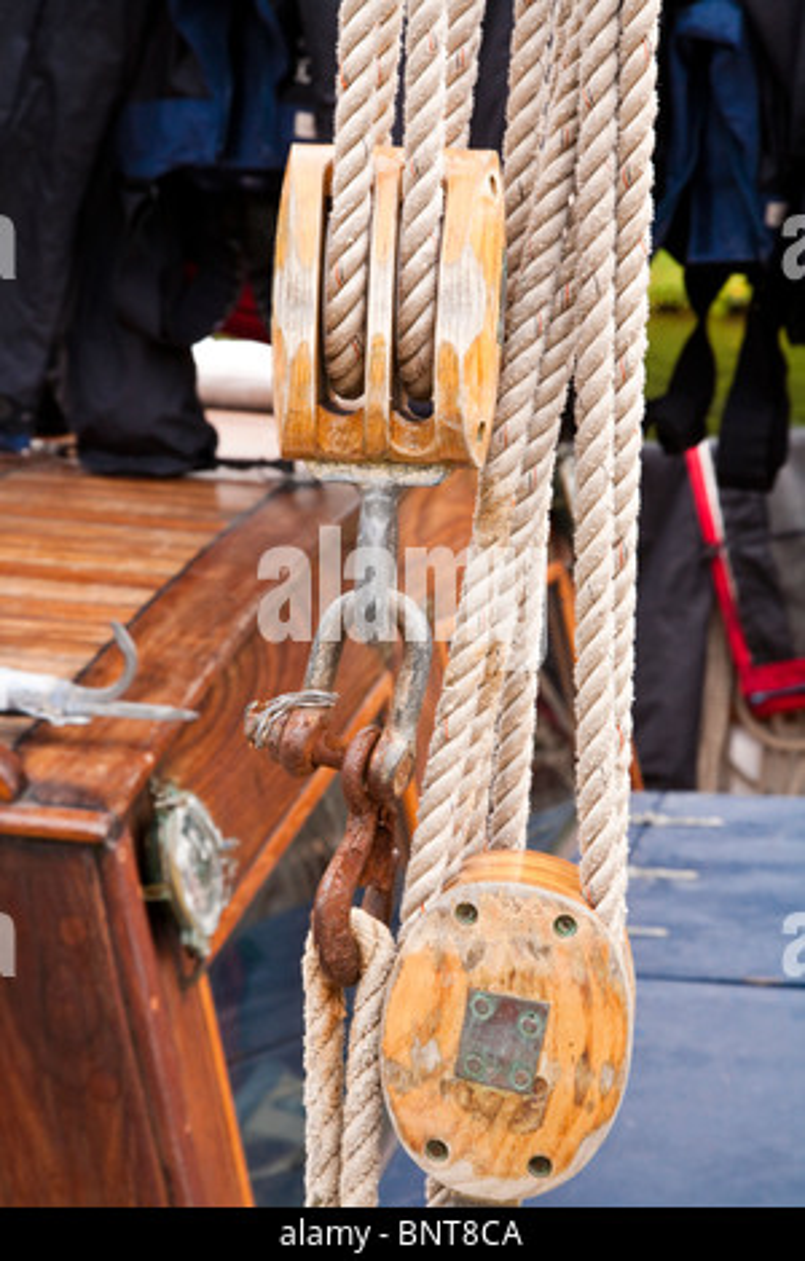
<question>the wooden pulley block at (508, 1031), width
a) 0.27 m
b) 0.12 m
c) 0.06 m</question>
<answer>b</answer>
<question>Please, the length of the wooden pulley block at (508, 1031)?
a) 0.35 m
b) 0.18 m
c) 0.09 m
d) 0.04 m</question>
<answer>b</answer>
